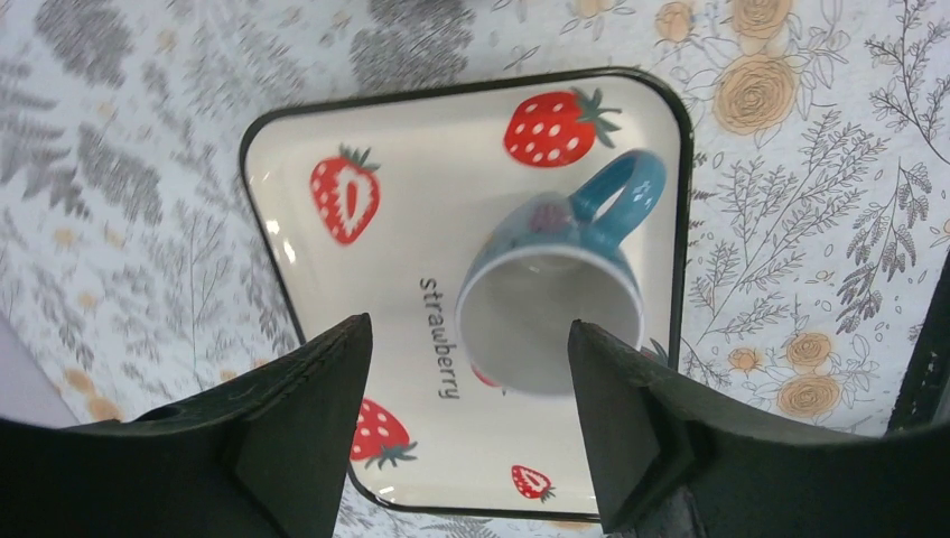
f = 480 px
Camera-to-cup range? Answer in centimeters. Tell me briefly.

31.1 cm from the camera.

how far do I still have to push forward to be even with the blue handle
Answer in centimeters. Tell me briefly.

It's 7.7 cm.

to reach the blue handle do the jaws go right? Yes or no?

yes

What's the sideways correction so the jaws line up with the cup? Answer in centimeters. Tell me briefly.

4.8 cm right to line up with the cup.

